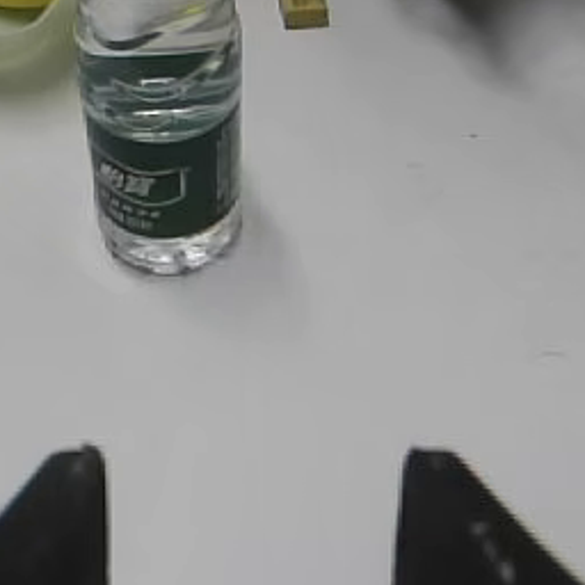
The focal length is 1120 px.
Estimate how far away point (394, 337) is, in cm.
42.7
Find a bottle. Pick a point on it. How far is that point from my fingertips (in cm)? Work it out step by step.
Where the fingertips would meet: at (250, 560), depth ≈ 12.0 cm
Bottle: at (161, 87), depth ≈ 37.4 cm
Forward = object depth - fingertip depth = 37.4 - 12.0 = 25.4 cm
Right of the fingertips ≈ -2.4 cm
Down from the fingertips ≈ -8.2 cm
Straight-line distance = √(forward² + right² + down²) = √(25.4² + (-2.4)² + (-8.2)²) = 26.8 cm
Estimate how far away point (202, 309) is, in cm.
43.7
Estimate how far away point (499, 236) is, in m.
0.460
